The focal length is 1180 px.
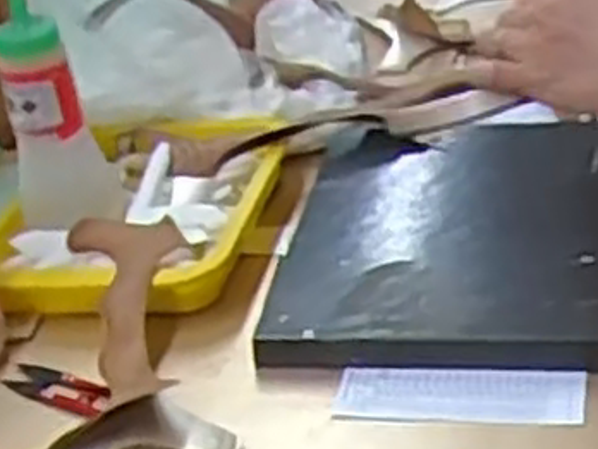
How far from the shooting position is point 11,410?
71.6cm

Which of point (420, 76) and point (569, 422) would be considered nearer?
point (569, 422)

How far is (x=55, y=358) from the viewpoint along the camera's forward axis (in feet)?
2.488

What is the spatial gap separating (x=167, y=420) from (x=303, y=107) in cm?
34.0

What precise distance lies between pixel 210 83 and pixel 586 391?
18.23 inches

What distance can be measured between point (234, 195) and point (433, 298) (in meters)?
0.224

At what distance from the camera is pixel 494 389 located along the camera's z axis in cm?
67.8

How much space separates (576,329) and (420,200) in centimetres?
18.3

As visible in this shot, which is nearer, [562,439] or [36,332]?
[562,439]

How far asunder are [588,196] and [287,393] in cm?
22.5

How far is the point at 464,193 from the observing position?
826 mm

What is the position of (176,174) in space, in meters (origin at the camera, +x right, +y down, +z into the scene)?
(-0.090, -0.037, 0.876)

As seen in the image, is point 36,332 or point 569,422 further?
point 36,332

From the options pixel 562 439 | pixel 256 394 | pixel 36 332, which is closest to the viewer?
pixel 562 439

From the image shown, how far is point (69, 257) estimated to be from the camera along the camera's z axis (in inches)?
31.75

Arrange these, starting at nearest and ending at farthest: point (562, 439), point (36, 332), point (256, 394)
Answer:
point (562, 439), point (256, 394), point (36, 332)

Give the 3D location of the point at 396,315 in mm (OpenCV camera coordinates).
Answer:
(59, 55, 708)

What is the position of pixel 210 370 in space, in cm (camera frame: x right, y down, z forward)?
(-5.5, 9.1, 73.5)

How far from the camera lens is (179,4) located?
95.2 cm

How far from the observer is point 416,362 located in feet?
2.286

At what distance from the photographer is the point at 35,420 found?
0.702 meters

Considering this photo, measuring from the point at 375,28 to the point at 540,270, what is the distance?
47.6cm

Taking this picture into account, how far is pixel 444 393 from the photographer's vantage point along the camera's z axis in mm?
679
